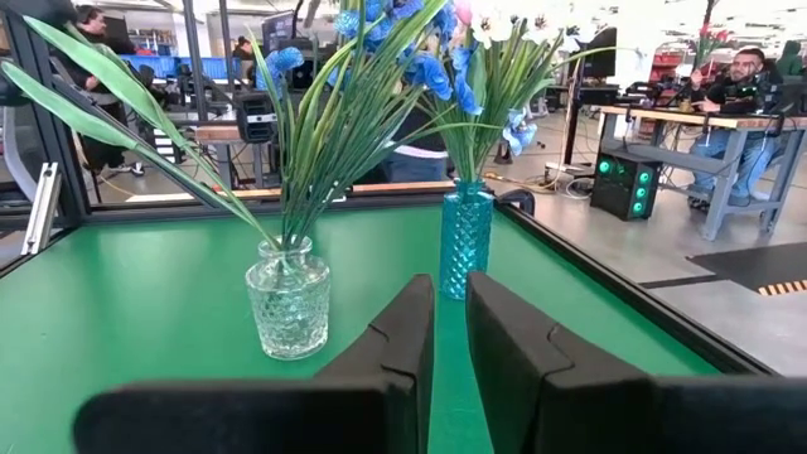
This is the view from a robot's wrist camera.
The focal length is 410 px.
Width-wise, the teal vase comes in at 5 centimetres.
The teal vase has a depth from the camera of 43 centimetres.
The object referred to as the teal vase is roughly 13 centimetres long.
